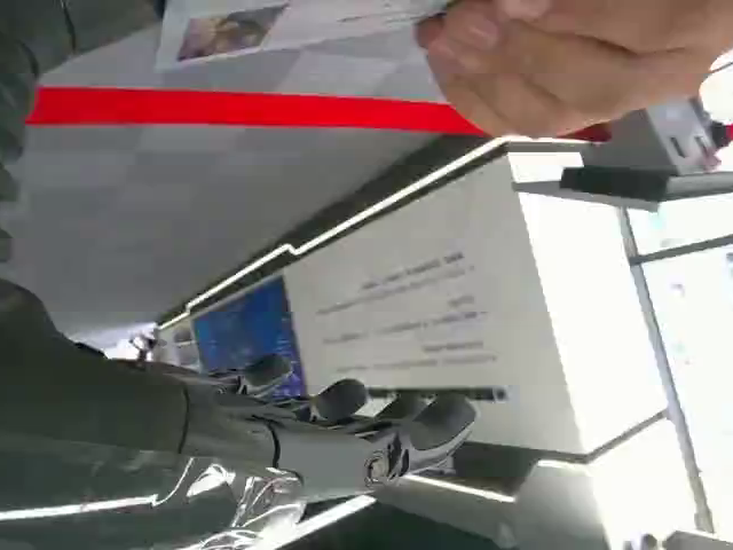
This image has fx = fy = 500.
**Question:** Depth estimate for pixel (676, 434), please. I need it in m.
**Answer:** Estimated at 3.342 meters.

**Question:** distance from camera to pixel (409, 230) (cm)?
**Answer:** I'd say 368.9 centimeters.

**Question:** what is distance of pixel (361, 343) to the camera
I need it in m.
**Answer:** Approximately 4.231 meters.

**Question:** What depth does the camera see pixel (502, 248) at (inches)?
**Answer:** It's about 121.3 inches away.

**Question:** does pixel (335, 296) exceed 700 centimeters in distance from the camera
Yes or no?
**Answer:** no

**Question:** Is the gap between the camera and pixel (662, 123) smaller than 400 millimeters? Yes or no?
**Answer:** no

